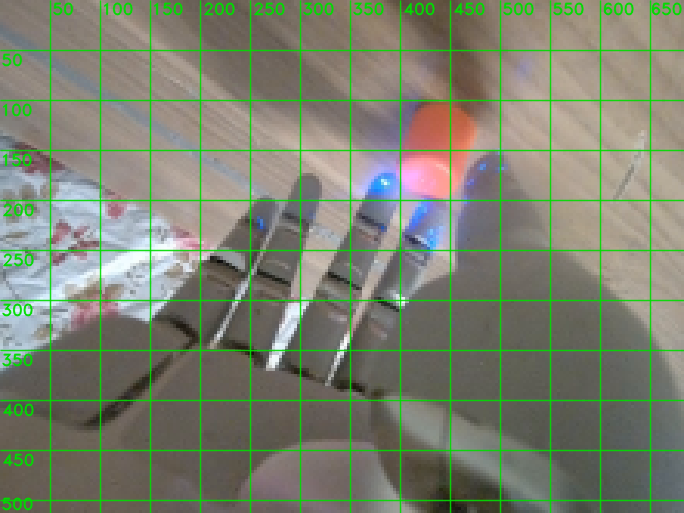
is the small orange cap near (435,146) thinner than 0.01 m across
no
